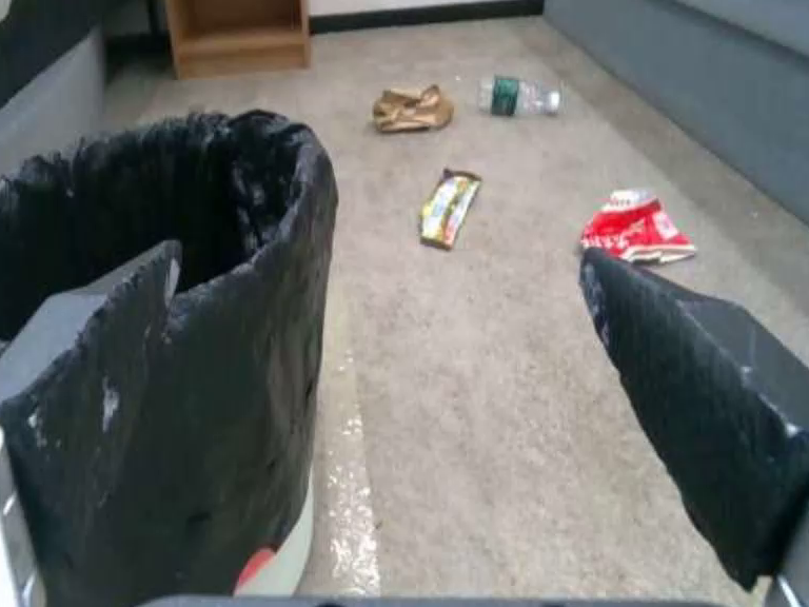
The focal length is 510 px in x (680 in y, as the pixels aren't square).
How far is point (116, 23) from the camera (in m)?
1.70
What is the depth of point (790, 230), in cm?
77.3
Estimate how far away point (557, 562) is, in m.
0.45
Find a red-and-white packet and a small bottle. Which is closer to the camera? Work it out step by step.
Red-and-white packet: at (633, 227), depth ≈ 76.4 cm
Small bottle: at (507, 97), depth ≈ 113.5 cm
Comparison: 76.4 < 113.5
Closer: red-and-white packet
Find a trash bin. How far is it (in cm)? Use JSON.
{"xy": [159, 443], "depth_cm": 26.1}
